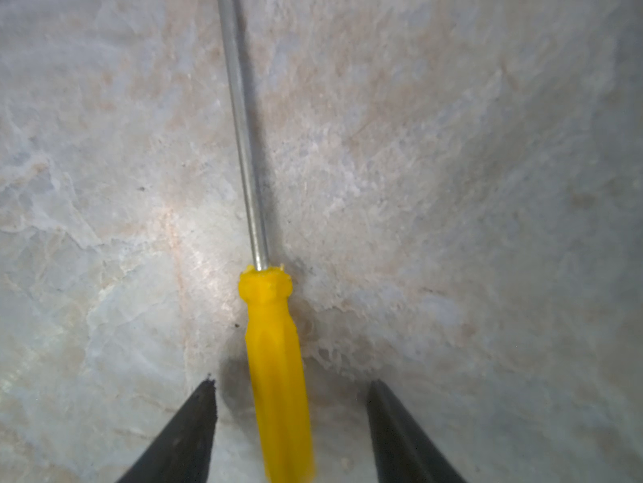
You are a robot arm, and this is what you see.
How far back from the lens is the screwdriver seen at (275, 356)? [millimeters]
I'd say 82 millimeters.
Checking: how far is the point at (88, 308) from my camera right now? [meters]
0.100 meters.
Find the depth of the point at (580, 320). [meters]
I'd say 0.100 meters.
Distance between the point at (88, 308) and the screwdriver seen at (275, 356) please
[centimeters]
roughly 8.0 centimeters
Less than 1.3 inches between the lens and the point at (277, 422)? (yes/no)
No
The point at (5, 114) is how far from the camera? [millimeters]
Looks like 91 millimeters.
